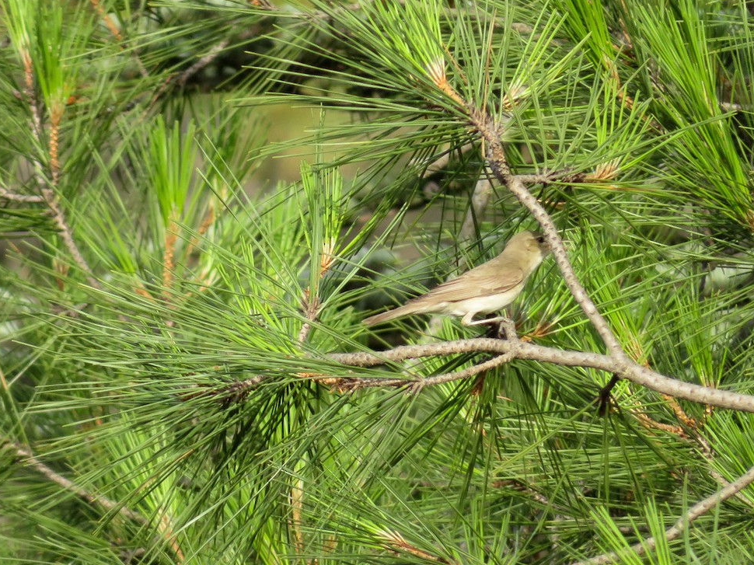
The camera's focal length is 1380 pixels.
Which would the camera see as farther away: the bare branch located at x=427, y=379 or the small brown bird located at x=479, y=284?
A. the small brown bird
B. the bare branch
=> A
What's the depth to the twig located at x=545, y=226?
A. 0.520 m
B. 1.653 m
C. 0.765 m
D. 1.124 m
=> C
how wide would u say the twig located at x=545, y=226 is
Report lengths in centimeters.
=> 0.7 cm
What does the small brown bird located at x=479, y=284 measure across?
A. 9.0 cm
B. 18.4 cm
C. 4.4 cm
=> C
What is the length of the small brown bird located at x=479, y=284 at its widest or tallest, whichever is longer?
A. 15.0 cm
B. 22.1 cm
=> A
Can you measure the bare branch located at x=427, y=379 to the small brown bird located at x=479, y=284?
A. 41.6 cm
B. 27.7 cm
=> B
